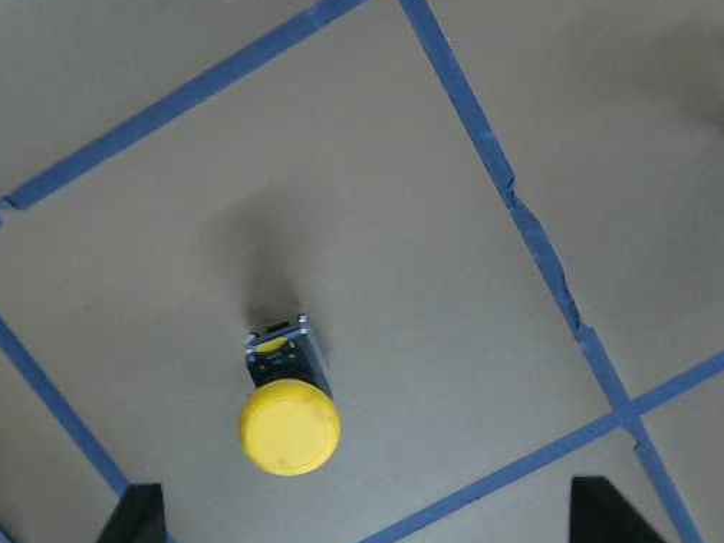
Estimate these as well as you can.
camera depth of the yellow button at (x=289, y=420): 248 millimeters.
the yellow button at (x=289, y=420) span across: 38 millimeters.
